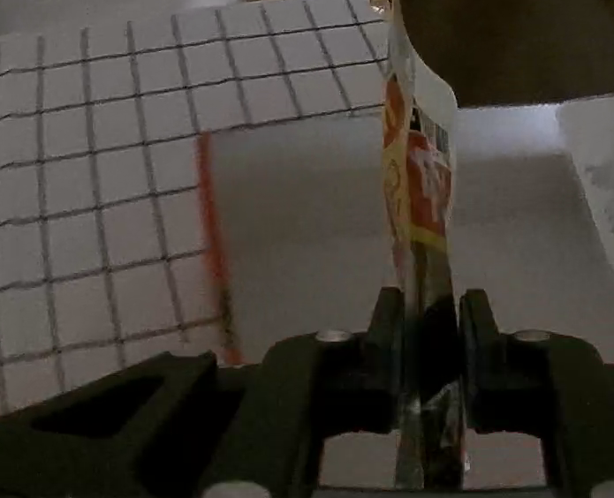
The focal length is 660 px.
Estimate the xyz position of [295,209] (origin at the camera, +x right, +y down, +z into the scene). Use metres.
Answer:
(-0.007, -0.023, 0.388)

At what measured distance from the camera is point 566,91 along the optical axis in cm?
166.1

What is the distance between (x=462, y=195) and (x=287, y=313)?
13.2 centimetres

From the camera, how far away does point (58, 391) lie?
35.7 cm

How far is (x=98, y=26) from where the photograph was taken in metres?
0.52

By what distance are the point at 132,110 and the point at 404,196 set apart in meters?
0.38

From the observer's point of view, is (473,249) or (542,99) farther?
(542,99)

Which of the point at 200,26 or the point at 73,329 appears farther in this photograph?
the point at 200,26

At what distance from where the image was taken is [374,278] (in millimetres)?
406

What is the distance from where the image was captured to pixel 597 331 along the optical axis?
1.300ft

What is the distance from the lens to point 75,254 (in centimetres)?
40.5

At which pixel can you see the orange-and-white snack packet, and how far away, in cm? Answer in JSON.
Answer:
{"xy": [419, 175], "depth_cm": 14.3}

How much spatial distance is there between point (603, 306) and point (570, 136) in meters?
0.21

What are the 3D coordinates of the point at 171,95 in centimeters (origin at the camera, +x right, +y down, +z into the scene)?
(-10.4, -11.2, 48.2)

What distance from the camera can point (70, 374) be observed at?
1.194 ft

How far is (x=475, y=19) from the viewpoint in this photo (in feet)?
5.90

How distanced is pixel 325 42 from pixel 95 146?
209mm

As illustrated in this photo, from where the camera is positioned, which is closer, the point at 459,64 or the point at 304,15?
the point at 304,15
